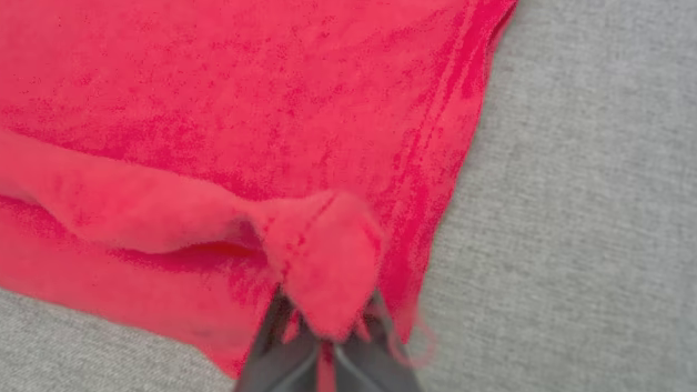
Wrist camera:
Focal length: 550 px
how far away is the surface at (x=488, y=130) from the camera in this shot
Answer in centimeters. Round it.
19 cm
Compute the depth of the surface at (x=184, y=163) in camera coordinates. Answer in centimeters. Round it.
18 cm
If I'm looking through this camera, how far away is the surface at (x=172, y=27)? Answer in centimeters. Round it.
20 cm
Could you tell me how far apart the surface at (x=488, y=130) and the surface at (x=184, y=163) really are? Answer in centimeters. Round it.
10 cm
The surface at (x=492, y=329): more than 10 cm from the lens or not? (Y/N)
Y
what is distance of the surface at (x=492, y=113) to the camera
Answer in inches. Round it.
7 in
